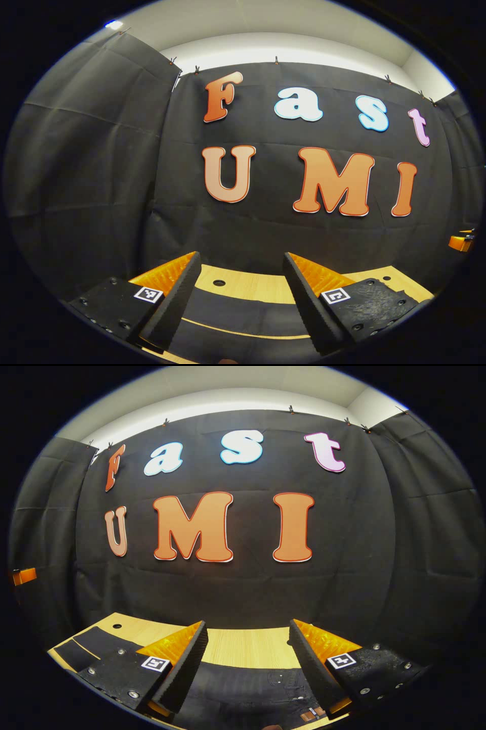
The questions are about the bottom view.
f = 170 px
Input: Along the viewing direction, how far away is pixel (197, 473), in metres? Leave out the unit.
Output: 0.622
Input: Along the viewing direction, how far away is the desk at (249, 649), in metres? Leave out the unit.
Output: 0.522
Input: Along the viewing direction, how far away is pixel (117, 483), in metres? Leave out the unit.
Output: 0.685
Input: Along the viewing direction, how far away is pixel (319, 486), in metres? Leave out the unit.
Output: 0.586
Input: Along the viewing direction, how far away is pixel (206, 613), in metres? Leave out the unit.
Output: 0.675
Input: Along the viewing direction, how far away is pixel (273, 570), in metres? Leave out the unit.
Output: 0.640
